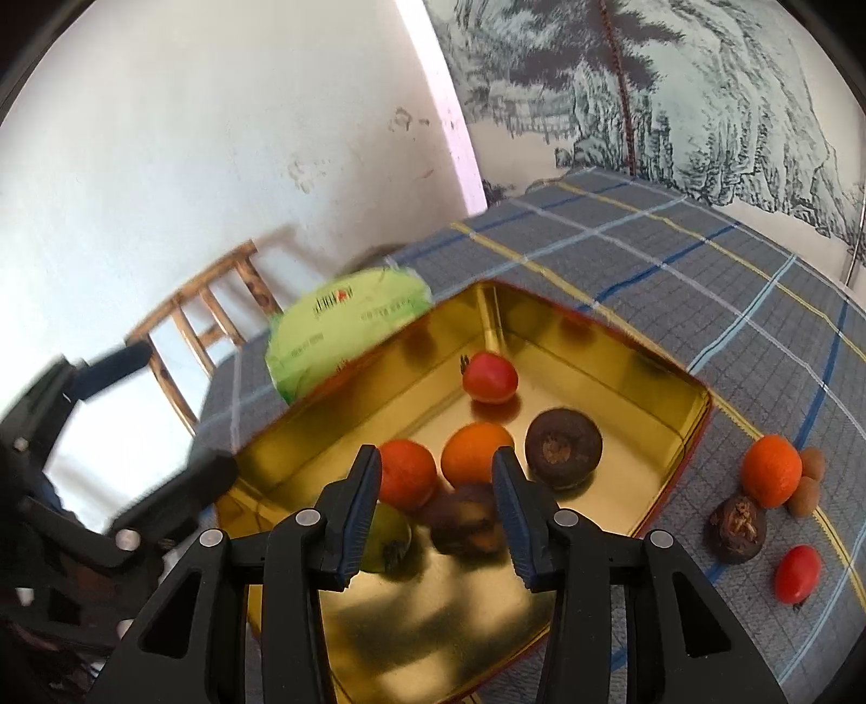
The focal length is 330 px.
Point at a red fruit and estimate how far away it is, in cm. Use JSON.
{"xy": [490, 379], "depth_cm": 19.7}
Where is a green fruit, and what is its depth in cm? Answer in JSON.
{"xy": [387, 539], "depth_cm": 13.9}
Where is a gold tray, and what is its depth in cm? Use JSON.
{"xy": [596, 347], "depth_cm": 18.3}
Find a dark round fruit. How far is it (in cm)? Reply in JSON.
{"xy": [563, 447], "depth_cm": 15.3}
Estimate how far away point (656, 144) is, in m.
0.413
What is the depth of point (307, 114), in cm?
63.0
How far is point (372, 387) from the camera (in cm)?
21.9
